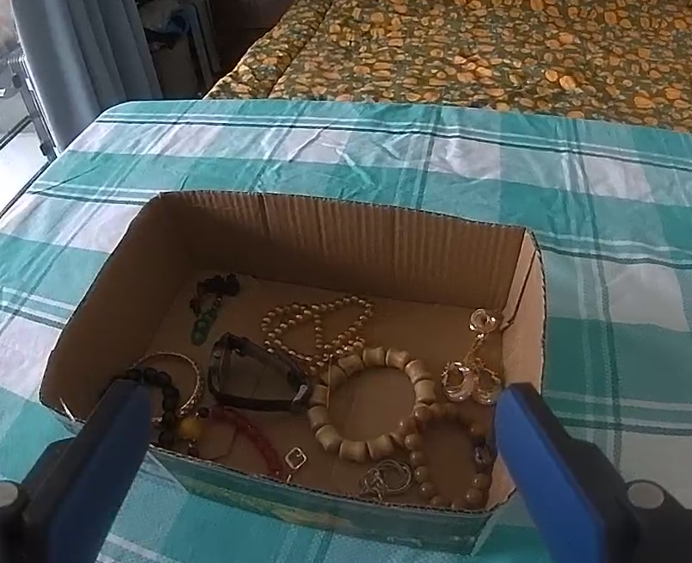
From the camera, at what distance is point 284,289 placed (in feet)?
1.452

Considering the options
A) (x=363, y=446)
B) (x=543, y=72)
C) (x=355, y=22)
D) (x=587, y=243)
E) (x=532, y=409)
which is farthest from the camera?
(x=355, y=22)

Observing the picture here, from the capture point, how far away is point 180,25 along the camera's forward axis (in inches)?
79.25

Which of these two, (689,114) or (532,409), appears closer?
(532,409)

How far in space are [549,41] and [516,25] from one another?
0.478 ft

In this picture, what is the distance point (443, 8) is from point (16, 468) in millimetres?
1810

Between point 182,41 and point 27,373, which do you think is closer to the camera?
point 27,373

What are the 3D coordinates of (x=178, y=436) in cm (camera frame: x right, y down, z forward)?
(-11.4, 10.8, 34.1)

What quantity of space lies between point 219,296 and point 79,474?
13.79 inches

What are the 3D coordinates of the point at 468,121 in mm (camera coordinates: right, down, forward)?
(153, -194, 620)

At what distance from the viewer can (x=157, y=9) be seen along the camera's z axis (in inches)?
74.31

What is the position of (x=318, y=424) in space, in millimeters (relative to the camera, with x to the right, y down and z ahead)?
(-17, 96, 344)

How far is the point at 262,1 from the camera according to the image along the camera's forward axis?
2124 millimetres

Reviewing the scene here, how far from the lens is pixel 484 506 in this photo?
0.300 metres

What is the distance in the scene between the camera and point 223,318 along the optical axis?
1.394ft

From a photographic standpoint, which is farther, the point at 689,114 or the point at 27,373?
the point at 689,114

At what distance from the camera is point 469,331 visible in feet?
1.313

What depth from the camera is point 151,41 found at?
1905 mm

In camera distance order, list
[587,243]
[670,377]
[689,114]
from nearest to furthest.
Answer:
1. [670,377]
2. [587,243]
3. [689,114]

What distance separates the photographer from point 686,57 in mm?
1388

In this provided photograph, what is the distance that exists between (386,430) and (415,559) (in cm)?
9.1

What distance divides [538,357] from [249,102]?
560 millimetres

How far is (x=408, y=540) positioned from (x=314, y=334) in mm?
179
